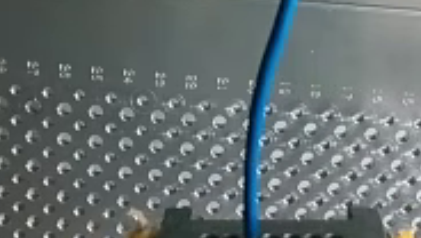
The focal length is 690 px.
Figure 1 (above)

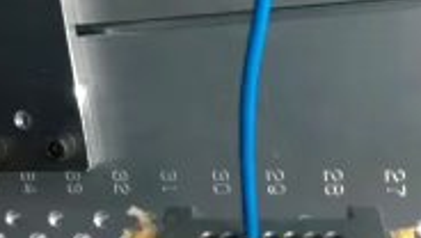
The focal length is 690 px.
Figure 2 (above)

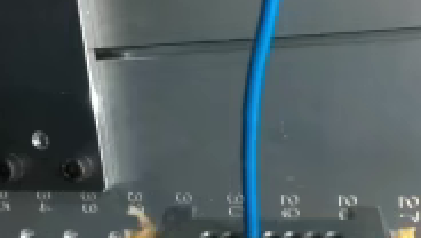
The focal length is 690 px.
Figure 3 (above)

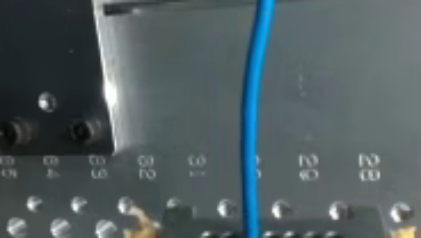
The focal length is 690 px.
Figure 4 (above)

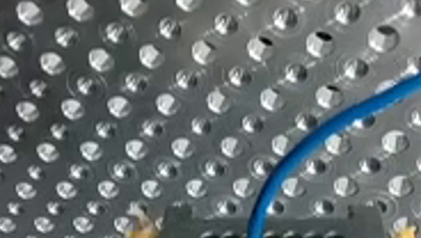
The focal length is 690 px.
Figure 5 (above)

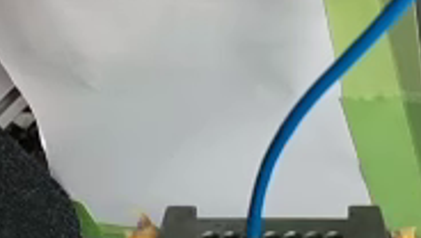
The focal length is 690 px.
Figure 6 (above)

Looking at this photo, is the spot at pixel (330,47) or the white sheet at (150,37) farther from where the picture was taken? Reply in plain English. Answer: The white sheet at (150,37) lies farther out.
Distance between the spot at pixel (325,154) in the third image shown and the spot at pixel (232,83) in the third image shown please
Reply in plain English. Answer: Just about 39mm.
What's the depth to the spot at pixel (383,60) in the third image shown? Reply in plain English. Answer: The depth is 210mm.
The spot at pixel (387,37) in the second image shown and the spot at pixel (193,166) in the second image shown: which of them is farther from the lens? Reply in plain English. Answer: The spot at pixel (193,166) in the second image shown sits farther back.
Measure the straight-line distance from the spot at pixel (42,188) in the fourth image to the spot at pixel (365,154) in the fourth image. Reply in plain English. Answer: Just about 125mm.
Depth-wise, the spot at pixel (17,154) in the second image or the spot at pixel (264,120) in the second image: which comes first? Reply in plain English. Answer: The spot at pixel (264,120) in the second image is nearer.
